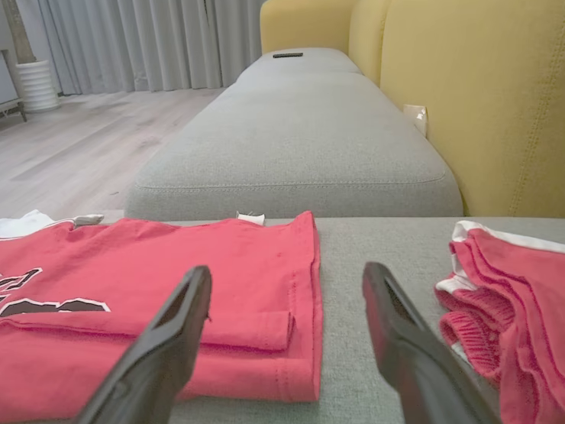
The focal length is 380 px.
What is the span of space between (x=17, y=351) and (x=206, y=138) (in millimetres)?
563

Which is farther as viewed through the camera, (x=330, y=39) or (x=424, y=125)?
(x=330, y=39)

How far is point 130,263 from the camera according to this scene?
1.018 feet

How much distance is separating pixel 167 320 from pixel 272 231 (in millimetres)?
270

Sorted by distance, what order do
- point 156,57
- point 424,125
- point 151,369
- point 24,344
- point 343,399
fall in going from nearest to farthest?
point 151,369 < point 343,399 < point 24,344 < point 424,125 < point 156,57

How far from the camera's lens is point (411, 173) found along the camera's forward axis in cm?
59.5

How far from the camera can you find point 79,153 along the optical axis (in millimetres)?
1962

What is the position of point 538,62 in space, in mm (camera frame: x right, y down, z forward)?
(308, -180, 462)

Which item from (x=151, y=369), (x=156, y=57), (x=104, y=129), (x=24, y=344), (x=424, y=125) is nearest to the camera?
(x=151, y=369)

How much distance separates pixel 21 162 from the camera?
1.889 m

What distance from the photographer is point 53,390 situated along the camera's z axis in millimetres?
182

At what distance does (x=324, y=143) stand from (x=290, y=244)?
37.5cm

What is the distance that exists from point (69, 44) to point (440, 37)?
3835mm

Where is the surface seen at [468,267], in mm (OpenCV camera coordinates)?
(108, 32, 216)

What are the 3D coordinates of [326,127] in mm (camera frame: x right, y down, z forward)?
(85, -163, 747)

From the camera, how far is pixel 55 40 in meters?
3.593

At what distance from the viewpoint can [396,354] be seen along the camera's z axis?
7.8 centimetres

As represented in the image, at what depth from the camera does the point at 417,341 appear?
0.076 meters

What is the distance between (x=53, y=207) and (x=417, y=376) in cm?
157.2

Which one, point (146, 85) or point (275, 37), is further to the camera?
point (146, 85)

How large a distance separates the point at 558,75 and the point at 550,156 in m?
0.097

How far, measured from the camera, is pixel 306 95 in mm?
1012

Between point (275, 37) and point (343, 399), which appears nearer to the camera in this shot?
point (343, 399)
